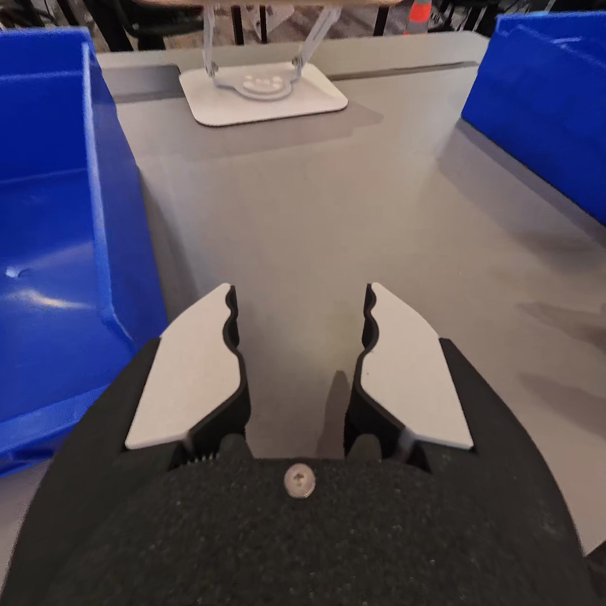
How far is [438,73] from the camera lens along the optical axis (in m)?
0.469

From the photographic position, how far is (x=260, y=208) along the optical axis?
0.863ft

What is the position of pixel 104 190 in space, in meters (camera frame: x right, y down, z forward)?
(-0.093, -0.053, 0.121)

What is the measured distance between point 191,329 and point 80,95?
286 mm

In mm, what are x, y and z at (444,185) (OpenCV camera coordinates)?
(167, -139, 301)

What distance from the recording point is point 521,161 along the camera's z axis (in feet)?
1.089

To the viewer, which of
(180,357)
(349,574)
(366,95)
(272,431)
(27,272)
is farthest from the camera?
(366,95)

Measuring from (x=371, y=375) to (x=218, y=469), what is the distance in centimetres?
4.6

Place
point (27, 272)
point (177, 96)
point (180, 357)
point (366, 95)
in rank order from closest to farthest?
point (180, 357) → point (27, 272) → point (177, 96) → point (366, 95)

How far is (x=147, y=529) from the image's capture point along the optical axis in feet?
0.142

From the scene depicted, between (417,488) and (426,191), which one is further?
(426,191)

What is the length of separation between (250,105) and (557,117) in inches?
14.64

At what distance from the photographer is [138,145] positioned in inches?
11.96

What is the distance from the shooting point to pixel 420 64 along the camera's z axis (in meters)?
0.485

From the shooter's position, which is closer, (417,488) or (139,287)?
(417,488)

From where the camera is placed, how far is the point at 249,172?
0.954 feet

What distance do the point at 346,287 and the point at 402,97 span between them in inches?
15.51

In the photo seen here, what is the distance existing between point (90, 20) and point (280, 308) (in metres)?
3.878

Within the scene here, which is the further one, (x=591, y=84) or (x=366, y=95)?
(x=366, y=95)

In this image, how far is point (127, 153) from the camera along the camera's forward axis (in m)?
0.235

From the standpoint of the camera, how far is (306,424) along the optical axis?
0.164 metres

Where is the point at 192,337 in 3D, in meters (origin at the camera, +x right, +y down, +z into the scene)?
(-0.038, 0.012, 0.090)

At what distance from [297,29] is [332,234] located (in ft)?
11.836
